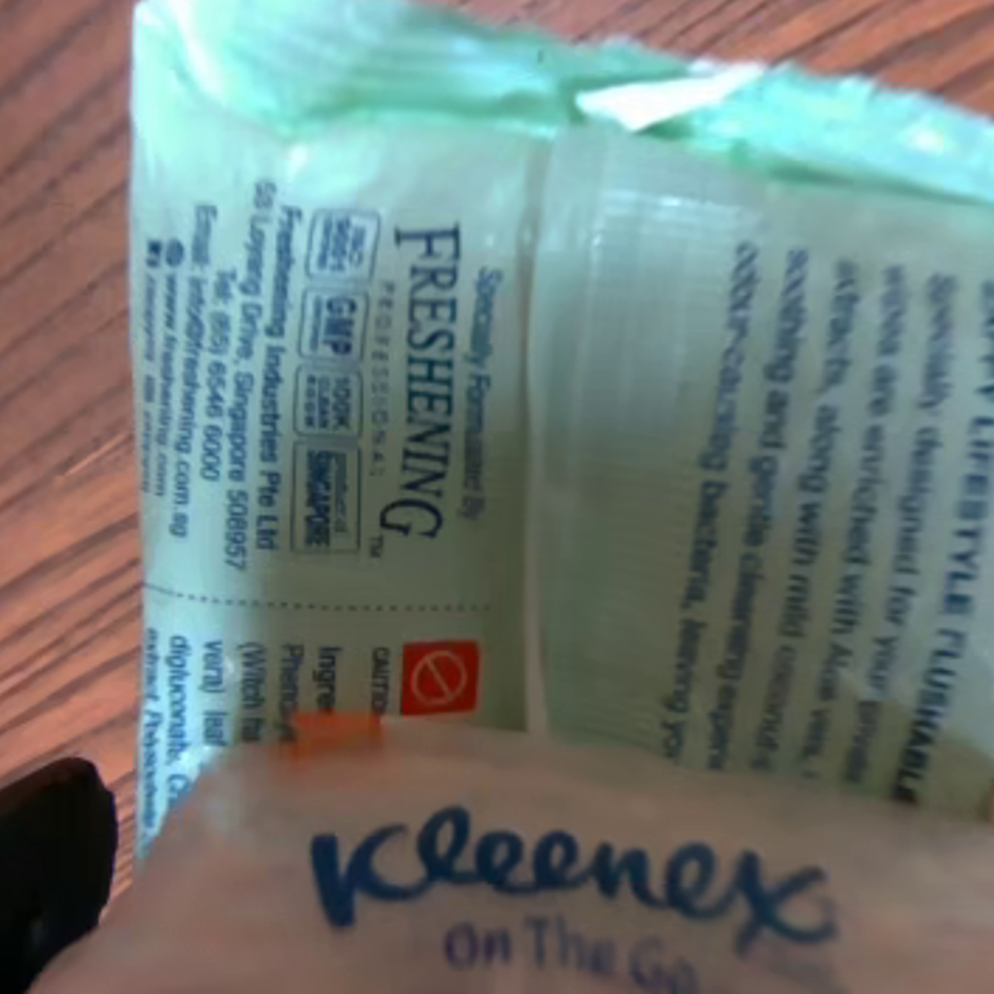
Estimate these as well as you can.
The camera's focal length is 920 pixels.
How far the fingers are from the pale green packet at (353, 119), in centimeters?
7.0
